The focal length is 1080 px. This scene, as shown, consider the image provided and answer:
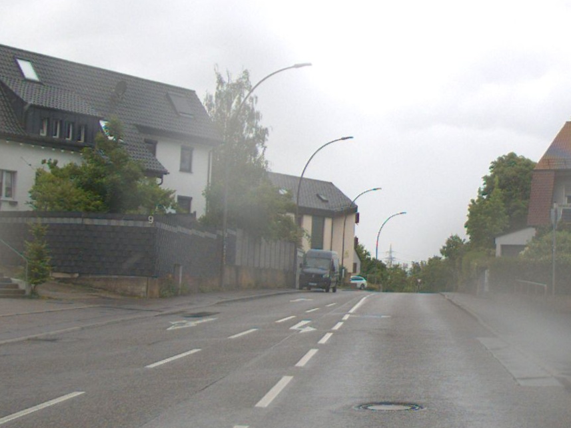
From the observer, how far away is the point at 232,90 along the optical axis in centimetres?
7998

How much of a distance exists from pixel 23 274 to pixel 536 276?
18701mm

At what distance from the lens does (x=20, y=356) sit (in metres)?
17.2

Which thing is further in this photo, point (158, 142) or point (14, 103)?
point (158, 142)

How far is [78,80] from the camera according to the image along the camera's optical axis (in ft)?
193

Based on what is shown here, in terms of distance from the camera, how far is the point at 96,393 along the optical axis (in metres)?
12.4

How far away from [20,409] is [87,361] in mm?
4908

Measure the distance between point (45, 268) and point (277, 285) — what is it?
108 ft

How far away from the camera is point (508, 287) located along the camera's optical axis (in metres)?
42.6

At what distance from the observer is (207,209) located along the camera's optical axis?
62938 millimetres

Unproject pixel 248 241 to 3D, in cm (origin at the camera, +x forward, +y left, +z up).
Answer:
(5680, 186, -140)

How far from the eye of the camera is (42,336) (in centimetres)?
2115

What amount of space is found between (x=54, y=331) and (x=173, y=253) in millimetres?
18303

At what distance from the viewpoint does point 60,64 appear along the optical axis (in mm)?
58289

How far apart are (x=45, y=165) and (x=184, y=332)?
32.3m

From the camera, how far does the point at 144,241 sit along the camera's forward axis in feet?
125

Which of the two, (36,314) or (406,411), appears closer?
(406,411)

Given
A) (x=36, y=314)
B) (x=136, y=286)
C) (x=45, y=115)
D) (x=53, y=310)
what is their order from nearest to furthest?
(x=36, y=314) → (x=53, y=310) → (x=136, y=286) → (x=45, y=115)

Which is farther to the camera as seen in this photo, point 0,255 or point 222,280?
point 222,280

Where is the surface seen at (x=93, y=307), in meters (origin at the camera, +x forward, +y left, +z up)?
(31.16, 5.34, -2.52)

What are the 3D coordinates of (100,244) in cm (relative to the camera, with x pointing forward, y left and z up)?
(3813, 631, -102)

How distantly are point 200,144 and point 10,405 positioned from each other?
5124 cm

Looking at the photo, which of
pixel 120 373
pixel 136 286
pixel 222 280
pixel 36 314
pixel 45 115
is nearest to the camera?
pixel 120 373
